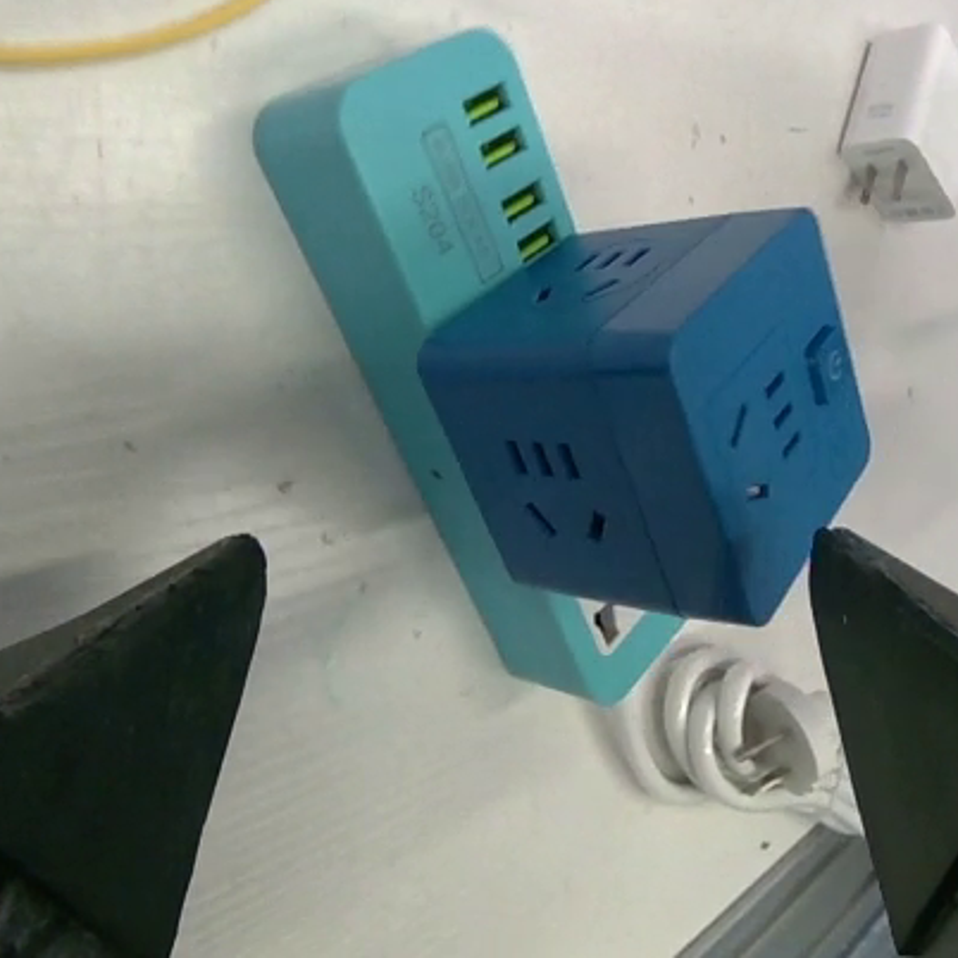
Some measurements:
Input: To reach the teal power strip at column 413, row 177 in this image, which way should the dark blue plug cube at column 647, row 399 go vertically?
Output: up
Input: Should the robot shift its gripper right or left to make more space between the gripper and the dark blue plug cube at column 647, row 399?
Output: left
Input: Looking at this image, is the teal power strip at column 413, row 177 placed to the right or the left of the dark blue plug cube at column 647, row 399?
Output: left
